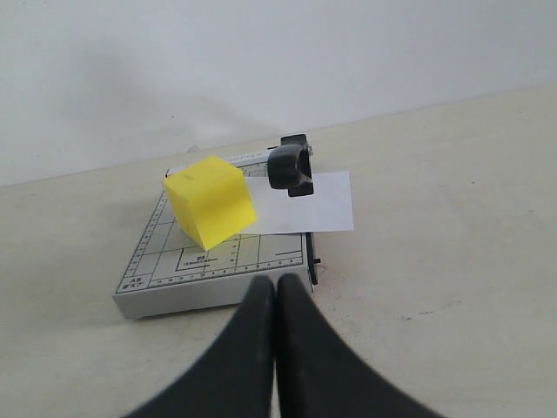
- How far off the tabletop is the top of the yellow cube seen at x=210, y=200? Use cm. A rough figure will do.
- About 10 centimetres.
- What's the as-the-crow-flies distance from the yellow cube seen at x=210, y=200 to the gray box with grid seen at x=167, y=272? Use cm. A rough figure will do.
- About 8 centimetres.
